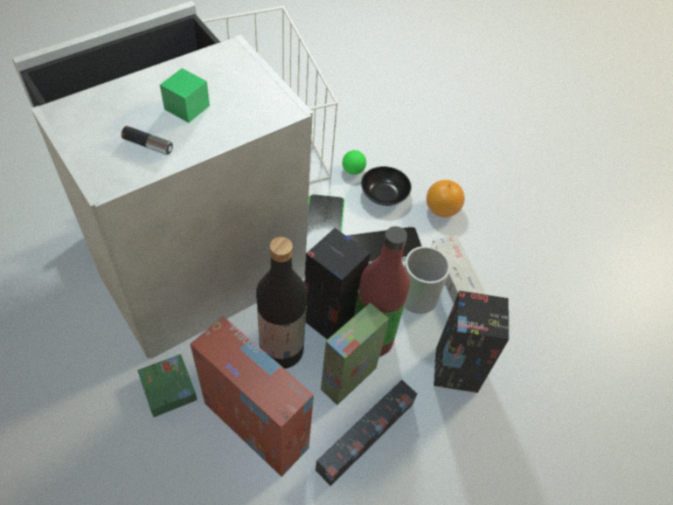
Operator: Tell me how far into the scene the box at (353, 353) sits, measured from the camera. Use a full sentence.
Robot: From the lens, the box at (353, 353) is about 37.5 inches away.
Operator: Which lies at a shorter distance from the camera: the cube at (184, 95) or the point at (378, 245)? Use a full sentence.
Robot: Comparing how far the cube at (184, 95) and the point at (378, 245) are from the camera, the nearer is the cube at (184, 95).
Operator: How far apart are the box at (353, 353) and the point at (256, 148) in real space, point to point? Use a full sentence.
Robot: Between the box at (353, 353) and the point at (256, 148), the distance is 12.7 inches.
Operator: Which one is deeper in the image, the phone at (323, 217) or the point at (275, 220)? Use a full sentence.
Robot: Between the point at (275, 220) and the phone at (323, 217), the more distant from the lens is the phone at (323, 217).
Operator: What's the range from the camera to the point at (160, 401)? Use a full sentence.
Robot: The point at (160, 401) is at a depth of 40.5 inches.
Operator: Tell me which of the point at (428, 135) and the point at (256, 148) sits nearer to the lens. Use a full sentence.
Robot: When the point at (428, 135) and the point at (256, 148) are compared by distance to the camera, the closer is the point at (256, 148).
